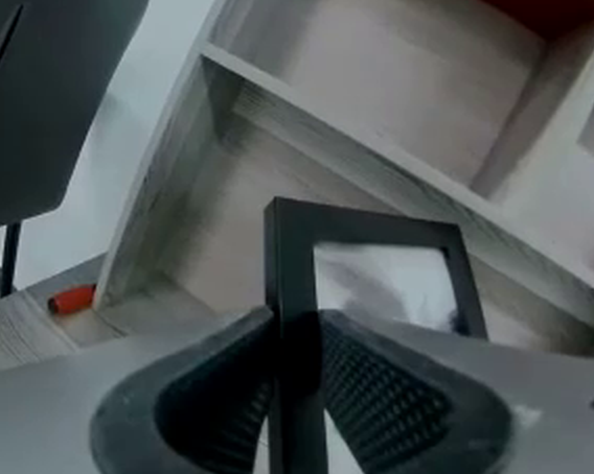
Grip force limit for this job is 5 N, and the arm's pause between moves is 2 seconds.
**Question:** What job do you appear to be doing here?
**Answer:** Placing or removing a frame at a shelf

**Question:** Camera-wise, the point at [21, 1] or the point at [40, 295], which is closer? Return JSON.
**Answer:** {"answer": "point at [21, 1]"}

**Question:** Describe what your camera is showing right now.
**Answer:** Two dark, textured gripper fingers are holding a black frame in front of a pale wood-grain shelving unit, with a small red object and part of a dark chair-like item at the left.

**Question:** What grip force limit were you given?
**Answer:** 5 N

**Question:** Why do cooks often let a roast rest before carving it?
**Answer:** Resting helps the meat hold on to its juices when it is cut.

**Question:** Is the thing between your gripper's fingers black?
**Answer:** Yes, it is.

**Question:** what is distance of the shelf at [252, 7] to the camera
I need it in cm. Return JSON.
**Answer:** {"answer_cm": 25.4}

